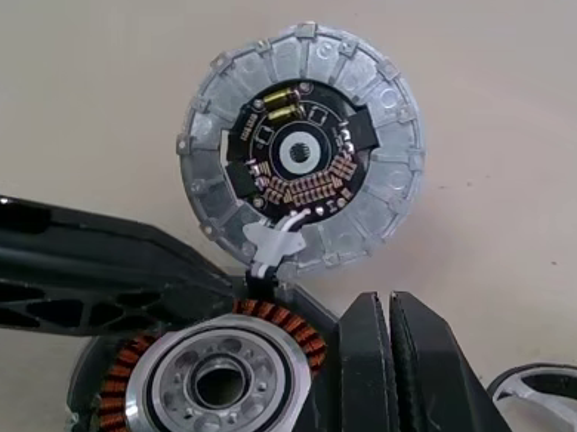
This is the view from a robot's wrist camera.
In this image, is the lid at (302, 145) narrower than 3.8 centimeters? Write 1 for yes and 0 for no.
0
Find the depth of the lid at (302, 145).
212 millimeters
